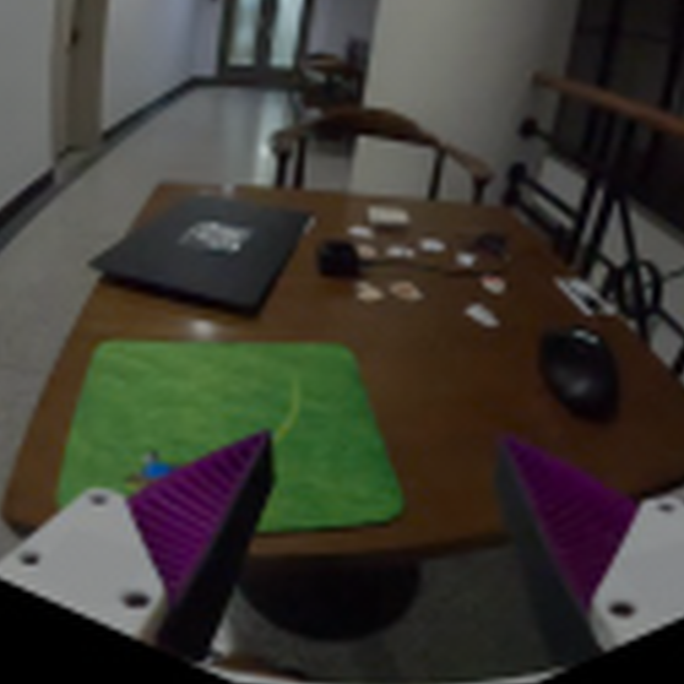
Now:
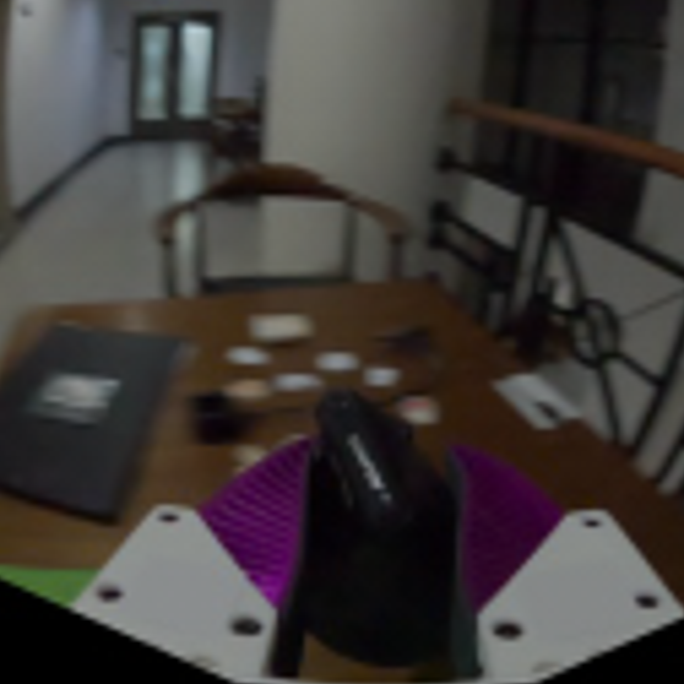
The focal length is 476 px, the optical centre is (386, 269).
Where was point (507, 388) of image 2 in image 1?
[562, 283]
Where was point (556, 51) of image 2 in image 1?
[641, 48]
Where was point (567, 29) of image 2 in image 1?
[653, 29]
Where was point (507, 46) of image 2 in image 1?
[595, 37]
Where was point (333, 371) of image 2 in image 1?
[427, 250]
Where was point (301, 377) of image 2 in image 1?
[401, 249]
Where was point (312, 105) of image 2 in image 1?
[412, 62]
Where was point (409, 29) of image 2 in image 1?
[507, 6]
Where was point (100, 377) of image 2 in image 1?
[240, 227]
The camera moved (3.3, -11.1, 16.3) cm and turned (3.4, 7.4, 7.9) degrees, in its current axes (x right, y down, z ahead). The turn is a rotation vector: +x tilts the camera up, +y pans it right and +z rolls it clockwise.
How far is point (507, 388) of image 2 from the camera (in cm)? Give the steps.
In image 1: (562, 283)
Lens distortion: too large to triangulate
Estimated depth ≈ 56.0 cm
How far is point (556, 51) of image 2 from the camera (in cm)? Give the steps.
In image 1: (641, 48)
Lens distortion: too large to triangulate
Estimated depth ≈ 445.7 cm
